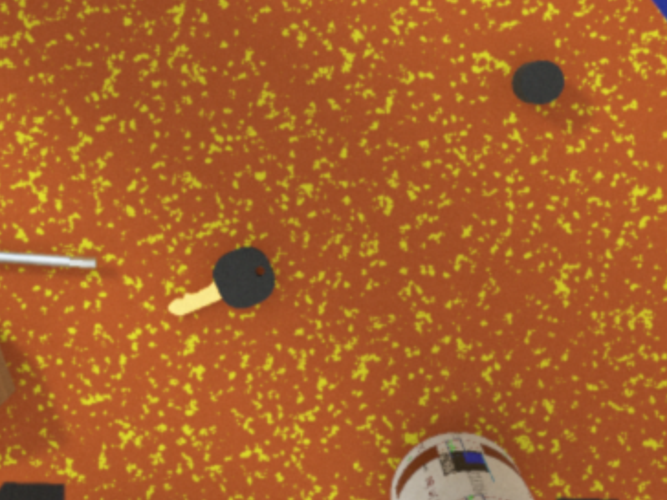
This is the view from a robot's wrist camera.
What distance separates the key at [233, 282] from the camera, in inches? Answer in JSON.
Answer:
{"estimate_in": 15.5}
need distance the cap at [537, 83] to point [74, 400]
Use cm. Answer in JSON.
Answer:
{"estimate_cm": 22.0}
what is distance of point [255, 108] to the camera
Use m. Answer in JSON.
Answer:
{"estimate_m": 0.388}
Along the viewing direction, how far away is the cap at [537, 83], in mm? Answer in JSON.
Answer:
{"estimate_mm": 370}
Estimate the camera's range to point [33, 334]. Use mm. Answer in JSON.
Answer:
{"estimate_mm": 401}
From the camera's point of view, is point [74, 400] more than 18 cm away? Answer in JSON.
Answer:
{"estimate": true}
